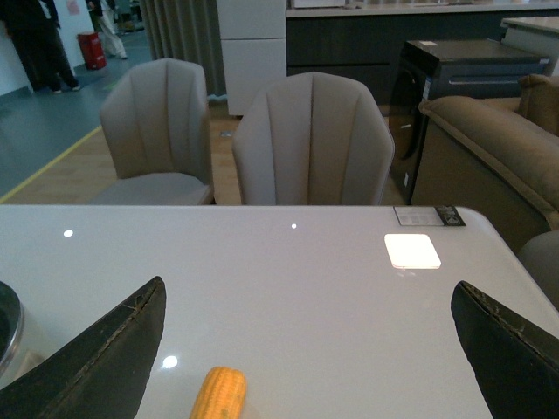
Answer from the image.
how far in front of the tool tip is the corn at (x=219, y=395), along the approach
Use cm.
The corn at (x=219, y=395): 14.2 cm.
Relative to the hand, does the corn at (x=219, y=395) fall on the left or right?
It's left for the corn at (x=219, y=395).
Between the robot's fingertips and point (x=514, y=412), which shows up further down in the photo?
In the photo, point (x=514, y=412) appears further down.
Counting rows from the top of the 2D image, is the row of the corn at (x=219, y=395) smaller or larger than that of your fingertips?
The row number is larger for the corn at (x=219, y=395).
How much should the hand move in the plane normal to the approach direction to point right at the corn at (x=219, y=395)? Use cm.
It's 7.2 cm left and 27.8 cm down.
